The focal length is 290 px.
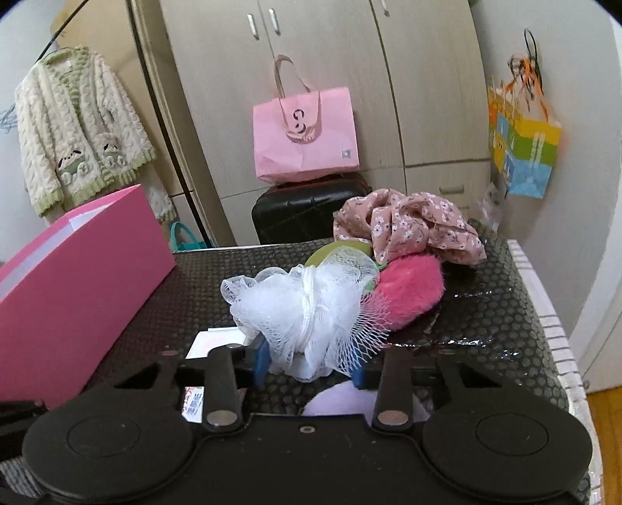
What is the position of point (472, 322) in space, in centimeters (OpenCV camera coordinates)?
(10.9, 3.5, 16.6)

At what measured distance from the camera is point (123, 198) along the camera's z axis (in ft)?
0.84

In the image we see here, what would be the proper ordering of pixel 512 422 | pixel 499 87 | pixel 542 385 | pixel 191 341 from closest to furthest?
pixel 512 422
pixel 542 385
pixel 191 341
pixel 499 87

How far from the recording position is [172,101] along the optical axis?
100.6 centimetres

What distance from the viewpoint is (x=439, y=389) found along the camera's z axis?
70 millimetres

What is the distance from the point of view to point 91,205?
1.032ft

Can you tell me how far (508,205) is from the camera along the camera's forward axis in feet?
2.63

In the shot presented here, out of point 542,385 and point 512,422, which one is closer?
point 512,422

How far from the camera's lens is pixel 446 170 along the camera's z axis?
0.91m

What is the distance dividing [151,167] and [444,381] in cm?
134.2

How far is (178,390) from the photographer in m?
0.07

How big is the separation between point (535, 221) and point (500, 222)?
0.758 ft

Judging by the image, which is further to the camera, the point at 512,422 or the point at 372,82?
the point at 372,82

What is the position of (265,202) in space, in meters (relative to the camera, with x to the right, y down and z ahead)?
(-0.125, -0.205, 0.865)

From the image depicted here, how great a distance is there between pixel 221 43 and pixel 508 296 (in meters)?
1.06

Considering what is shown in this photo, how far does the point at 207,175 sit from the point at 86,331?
1.18 meters

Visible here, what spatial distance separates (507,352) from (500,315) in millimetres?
32

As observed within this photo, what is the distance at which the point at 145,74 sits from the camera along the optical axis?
24.32 inches

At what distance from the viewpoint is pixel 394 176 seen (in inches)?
37.59

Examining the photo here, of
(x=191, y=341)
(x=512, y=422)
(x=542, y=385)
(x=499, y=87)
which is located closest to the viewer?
(x=512, y=422)

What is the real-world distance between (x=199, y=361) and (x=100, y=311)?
0.690 feet

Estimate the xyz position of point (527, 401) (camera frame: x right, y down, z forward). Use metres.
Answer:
(0.055, 0.033, 0.051)

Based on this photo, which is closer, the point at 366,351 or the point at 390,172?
the point at 366,351
